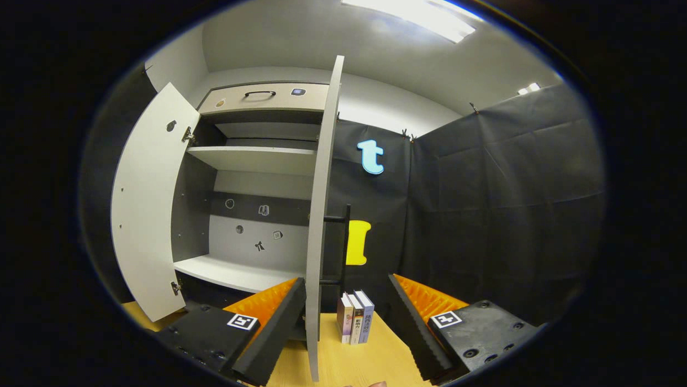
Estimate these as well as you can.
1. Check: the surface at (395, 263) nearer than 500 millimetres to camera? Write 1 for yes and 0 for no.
0
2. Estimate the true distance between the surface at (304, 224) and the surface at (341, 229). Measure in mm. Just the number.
444
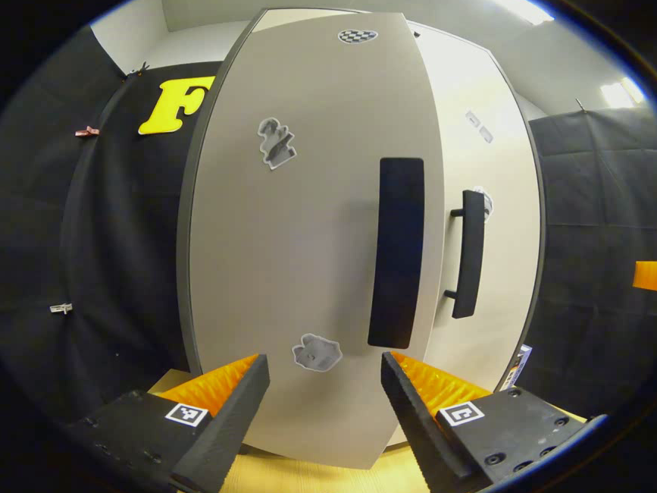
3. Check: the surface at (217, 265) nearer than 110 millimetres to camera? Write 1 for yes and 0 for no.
0
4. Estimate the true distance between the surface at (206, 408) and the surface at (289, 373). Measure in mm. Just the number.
153
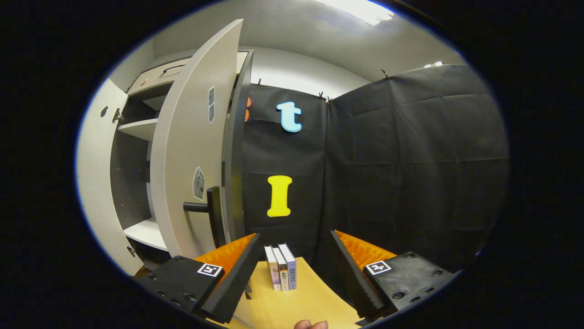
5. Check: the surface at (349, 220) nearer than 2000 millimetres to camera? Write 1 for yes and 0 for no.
1
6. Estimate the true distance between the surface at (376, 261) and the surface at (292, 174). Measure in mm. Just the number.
1038
